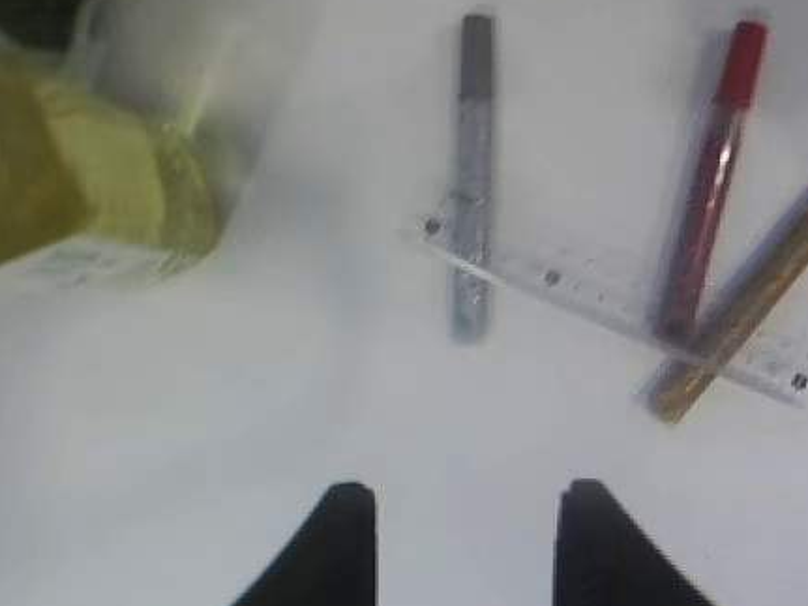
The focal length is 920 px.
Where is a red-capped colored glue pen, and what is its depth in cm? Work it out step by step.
Position in the image: (743, 62)
Opposite edges: (672, 340), (752, 21)
Size in pixels = sqrt((752 - 672)**2 + (340 - 21)**2) = 329 px
Physical size ~ 12.5 cm
Distance = focal length * physical size / size in pixels = 920 * 12.5 / 329 = 35.0 cm
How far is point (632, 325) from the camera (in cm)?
36.3
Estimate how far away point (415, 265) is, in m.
0.37
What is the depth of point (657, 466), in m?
0.36
